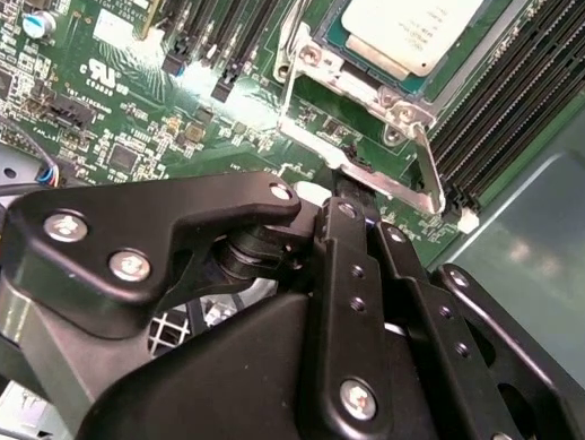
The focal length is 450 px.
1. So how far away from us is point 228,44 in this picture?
about 0.175 metres
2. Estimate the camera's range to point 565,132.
about 0.192 metres
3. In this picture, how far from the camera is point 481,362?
about 0.084 metres
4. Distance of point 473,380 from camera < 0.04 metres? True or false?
false
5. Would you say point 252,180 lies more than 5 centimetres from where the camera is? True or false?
true
